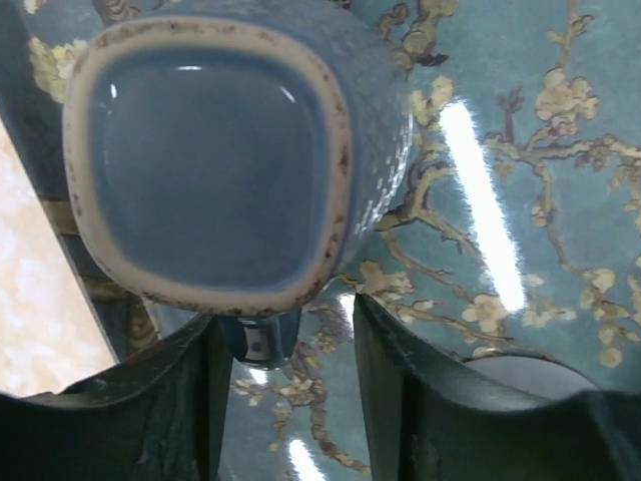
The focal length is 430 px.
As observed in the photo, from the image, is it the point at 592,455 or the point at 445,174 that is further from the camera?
the point at 445,174

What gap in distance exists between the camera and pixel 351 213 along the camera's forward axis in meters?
0.07

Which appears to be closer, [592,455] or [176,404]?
[592,455]

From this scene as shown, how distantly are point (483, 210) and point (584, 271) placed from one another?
0.04m

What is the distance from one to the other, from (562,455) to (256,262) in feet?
0.17

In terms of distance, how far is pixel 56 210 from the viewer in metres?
0.15

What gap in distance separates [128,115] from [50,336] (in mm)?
165

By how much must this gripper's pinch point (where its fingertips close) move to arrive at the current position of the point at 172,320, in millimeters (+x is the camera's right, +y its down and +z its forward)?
(-53, 12, 31)

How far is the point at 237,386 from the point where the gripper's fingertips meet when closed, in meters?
0.06

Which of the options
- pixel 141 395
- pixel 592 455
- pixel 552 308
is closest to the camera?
pixel 592 455

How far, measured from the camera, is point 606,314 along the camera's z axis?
15.5 centimetres

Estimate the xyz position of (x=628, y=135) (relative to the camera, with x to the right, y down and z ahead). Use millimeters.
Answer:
(95, -32, 135)

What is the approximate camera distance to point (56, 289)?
18.2 cm

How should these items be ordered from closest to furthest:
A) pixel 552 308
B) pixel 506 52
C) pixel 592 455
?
1. pixel 592 455
2. pixel 506 52
3. pixel 552 308

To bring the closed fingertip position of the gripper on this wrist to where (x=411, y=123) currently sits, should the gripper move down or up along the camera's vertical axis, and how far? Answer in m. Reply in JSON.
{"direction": "up", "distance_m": 0.059}

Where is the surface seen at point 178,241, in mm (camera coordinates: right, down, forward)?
(-25, 0, 75)

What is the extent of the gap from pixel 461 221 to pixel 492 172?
19 millimetres

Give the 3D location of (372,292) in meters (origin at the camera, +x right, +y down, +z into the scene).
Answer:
(0.019, 0.019, 0.161)

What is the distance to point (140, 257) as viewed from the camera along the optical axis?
7.6 cm

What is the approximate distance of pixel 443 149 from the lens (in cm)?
14.2

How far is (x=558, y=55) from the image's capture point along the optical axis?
130 mm

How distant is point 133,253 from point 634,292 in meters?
0.16

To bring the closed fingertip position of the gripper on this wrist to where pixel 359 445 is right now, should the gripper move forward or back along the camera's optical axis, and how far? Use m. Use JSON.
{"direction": "forward", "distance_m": 0.037}

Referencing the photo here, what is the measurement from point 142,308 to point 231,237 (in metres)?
0.12

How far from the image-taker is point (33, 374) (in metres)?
0.20

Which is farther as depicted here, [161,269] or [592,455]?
[161,269]

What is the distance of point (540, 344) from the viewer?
0.16 meters
